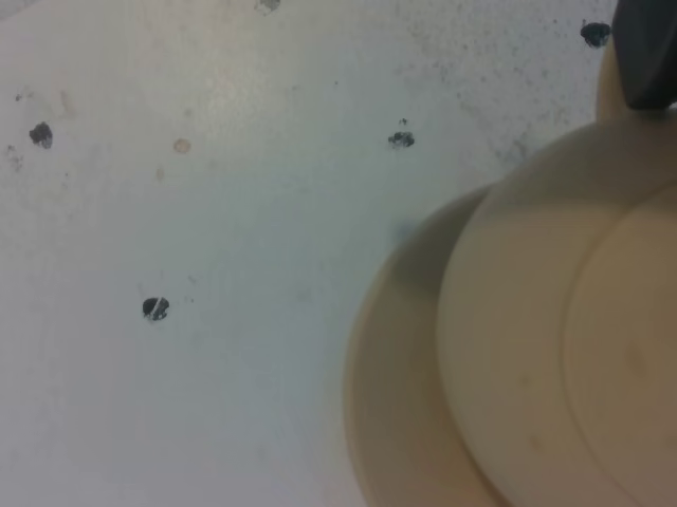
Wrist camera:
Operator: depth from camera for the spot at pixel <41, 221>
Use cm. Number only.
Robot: 17.3
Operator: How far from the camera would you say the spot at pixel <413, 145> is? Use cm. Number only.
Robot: 17.0
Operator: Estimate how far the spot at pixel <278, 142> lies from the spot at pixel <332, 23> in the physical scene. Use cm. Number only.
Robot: 3.3
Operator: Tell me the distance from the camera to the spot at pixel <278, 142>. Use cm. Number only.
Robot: 17.1
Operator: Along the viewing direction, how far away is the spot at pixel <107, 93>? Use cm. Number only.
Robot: 17.0
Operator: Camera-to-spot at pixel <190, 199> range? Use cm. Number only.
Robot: 17.2
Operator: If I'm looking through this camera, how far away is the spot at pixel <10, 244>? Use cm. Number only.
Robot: 17.3
